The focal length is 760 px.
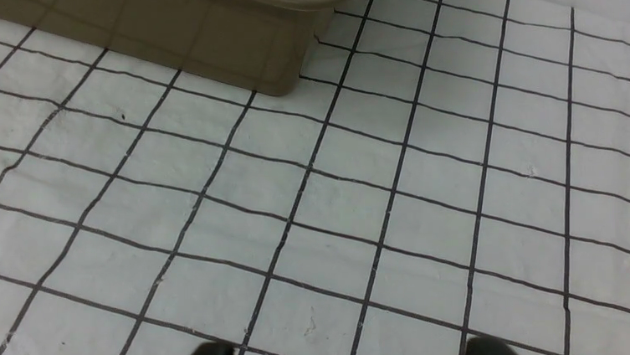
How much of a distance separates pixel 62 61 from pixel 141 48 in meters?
0.049

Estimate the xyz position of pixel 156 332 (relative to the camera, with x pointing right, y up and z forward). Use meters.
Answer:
(-0.070, -0.068, 0.332)

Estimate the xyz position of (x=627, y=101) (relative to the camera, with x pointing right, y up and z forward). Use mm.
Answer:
(203, 49, 493)

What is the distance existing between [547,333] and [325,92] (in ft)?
0.647

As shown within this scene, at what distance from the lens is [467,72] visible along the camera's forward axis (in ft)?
1.633

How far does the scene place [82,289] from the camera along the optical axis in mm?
344

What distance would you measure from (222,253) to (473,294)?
0.123m

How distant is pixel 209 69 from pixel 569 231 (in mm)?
224

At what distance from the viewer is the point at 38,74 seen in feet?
1.470

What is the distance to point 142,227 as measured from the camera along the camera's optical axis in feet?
1.224

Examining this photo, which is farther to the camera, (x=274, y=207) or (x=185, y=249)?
(x=274, y=207)

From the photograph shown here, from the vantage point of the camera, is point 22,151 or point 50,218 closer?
point 50,218

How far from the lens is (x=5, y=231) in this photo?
1.190ft

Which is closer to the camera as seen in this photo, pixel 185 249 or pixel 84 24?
pixel 185 249

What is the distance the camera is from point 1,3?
0.465m

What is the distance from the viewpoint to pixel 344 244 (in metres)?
0.379

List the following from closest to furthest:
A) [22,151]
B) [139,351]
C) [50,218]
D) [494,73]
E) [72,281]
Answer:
[139,351] < [72,281] < [50,218] < [22,151] < [494,73]

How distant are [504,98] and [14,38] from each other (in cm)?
30.5

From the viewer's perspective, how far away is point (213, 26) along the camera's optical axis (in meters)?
0.416

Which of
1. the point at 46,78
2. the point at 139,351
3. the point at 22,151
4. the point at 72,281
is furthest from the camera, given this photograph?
the point at 46,78

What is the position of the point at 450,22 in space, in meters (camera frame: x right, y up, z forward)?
(0.096, 0.110, 0.538)

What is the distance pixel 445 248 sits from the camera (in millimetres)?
386
